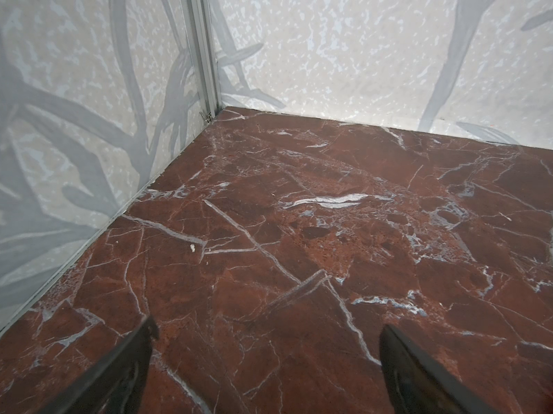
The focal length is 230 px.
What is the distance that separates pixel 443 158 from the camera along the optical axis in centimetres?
32.9

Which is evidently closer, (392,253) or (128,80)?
(392,253)

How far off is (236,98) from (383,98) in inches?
10.56

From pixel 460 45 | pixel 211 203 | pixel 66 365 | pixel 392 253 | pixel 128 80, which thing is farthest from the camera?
pixel 460 45

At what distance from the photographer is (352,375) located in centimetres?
15.8

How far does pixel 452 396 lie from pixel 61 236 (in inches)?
13.42

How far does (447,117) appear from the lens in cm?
39.1

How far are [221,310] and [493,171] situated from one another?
0.364 metres

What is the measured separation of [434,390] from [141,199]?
0.946ft

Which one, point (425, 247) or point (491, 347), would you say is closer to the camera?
point (491, 347)

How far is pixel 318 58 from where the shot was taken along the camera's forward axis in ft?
1.261

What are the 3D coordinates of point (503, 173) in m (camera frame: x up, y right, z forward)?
(0.040, 0.285, 0.308)

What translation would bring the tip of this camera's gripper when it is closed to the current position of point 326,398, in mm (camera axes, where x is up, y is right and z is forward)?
(-63, 36, 55)

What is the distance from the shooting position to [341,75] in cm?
39.3

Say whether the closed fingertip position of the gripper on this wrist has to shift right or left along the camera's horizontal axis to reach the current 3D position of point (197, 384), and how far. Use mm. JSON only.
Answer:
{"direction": "left", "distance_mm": 47}

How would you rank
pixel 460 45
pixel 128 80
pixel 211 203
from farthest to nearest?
pixel 460 45, pixel 128 80, pixel 211 203

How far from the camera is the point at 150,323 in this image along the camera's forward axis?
0.175 metres

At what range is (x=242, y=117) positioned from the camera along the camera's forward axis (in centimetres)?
40.6

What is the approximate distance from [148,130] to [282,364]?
342 mm

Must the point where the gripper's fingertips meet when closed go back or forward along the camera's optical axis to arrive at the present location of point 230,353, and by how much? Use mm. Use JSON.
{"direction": "forward", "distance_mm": 69}

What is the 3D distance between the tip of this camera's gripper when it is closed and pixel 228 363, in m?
0.087

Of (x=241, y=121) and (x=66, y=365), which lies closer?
(x=66, y=365)

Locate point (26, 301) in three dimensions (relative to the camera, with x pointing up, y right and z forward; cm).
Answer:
(-8.7, -24.9, 22.0)

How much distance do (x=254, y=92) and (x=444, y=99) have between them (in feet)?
1.035

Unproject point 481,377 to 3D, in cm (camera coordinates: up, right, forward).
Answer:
(-10.4, 13.4, 16.0)

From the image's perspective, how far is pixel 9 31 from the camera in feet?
0.601

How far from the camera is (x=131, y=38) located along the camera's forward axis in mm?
289
